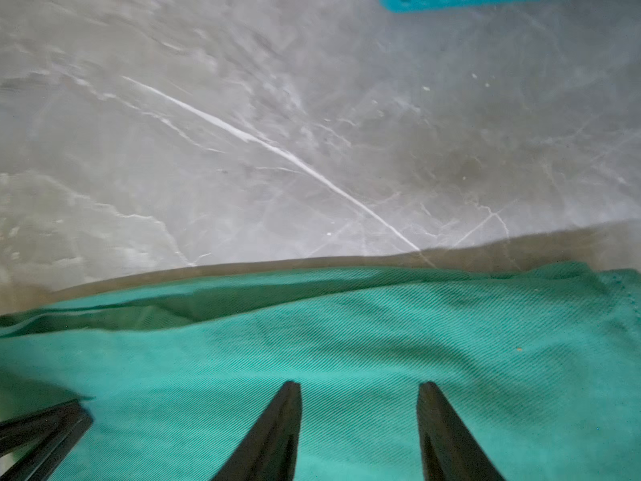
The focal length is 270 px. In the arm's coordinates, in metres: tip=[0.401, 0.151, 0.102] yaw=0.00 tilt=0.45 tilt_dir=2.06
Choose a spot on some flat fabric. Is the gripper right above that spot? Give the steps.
Flat fabric: at (377, 333)
Where the gripper would land: (380, 316)
Error right in the image ≈ -0.001 m
Error up in the image ≈ -0.011 m
Image right, in the arm's axes = (cos(yaw), sin(yaw)) = (cos(0.00), sin(0.00)) = (1.000, 0.000)
Image up, in the arm's axes = (-sin(yaw), cos(yaw)) = (0.000, 1.000)
Move = error right · image right + error up · image up = -0.001 · (1.000, 0.000) + (-0.011) · (0.000, 1.000) = (-0.001, -0.011) m
Goal = tip + move = (0.401, 0.151) + (-0.001, -0.011) = (0.400, 0.140) m
Length of the move = √((-0.001)² + (-0.011)²) = 0.011 m
Lined up (within 0.02 m)? 0.011 < 0.02, so yes
